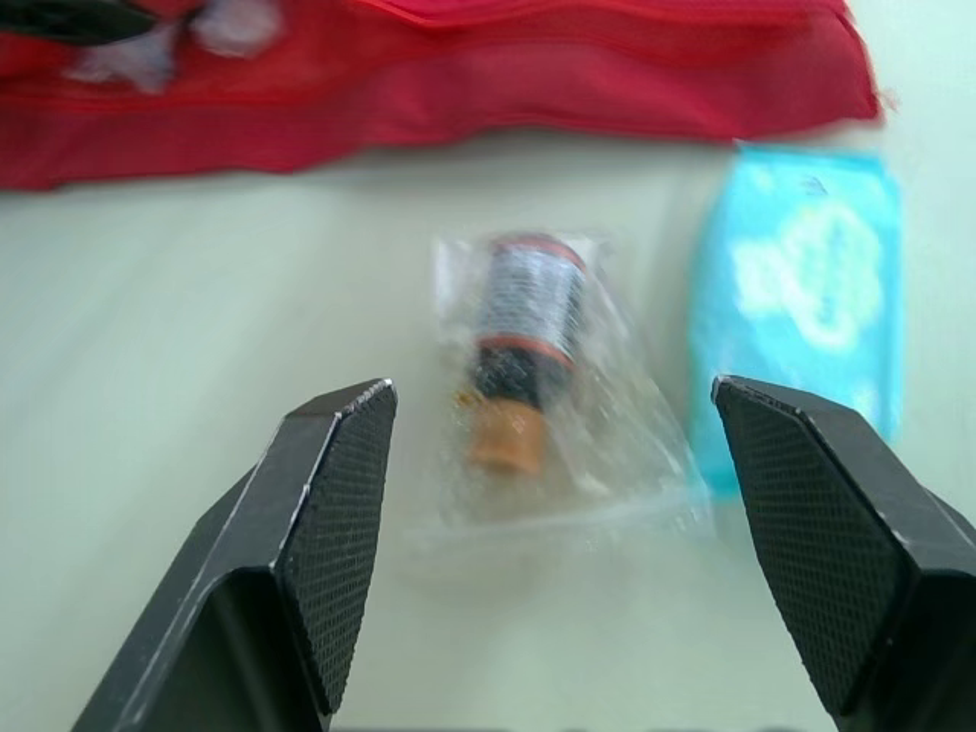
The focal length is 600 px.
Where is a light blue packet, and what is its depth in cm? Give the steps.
Position in the image: (801, 290)
Edges: (691, 322), (902, 322)
Size in pixels = 902 - 691 = 211 px
Real size ≈ 5.8 cm
Depth = focal length · real size / size in pixels = 600 · 5.8 / 211 = 16.5 cm
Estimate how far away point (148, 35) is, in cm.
23.8
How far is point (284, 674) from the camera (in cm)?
6.2
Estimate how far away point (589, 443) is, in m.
0.166
